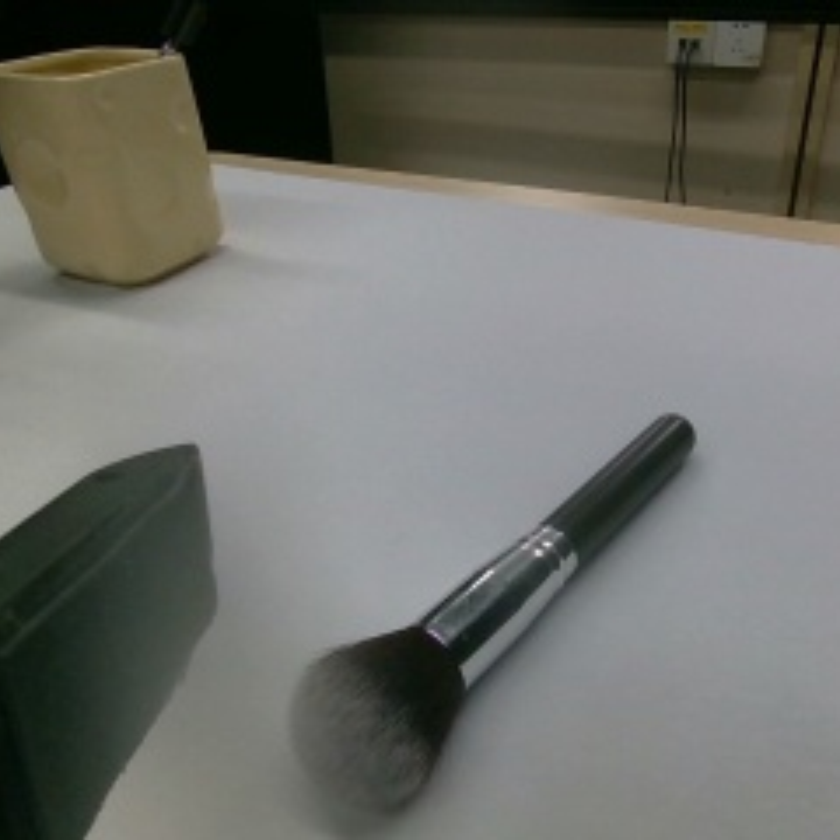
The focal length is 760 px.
Before I do anything, I need to know how wide the silver ferrule seen at <488, 610> is. Measure in cm. about 2.0 centimetres
How broad is the cup, in cm? about 9.7 centimetres
Please give distance of the cup seen at <92, 110> from the makeup brush seen at <379, 691>. Measure in cm. about 33.3 centimetres
